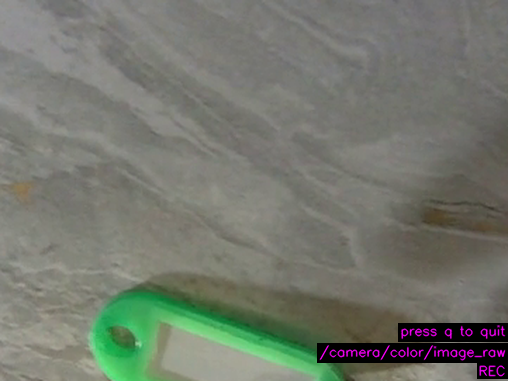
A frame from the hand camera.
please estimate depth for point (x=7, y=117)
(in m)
0.09m
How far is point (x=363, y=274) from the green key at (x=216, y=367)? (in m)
0.03m
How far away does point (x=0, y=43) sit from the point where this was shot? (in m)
0.08m
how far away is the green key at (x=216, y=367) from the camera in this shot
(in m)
0.10m
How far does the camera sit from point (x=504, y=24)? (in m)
0.07m
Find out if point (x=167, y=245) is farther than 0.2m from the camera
no
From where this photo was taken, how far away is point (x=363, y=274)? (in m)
0.09m
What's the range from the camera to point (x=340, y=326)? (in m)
0.10m
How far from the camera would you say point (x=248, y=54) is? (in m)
0.08m
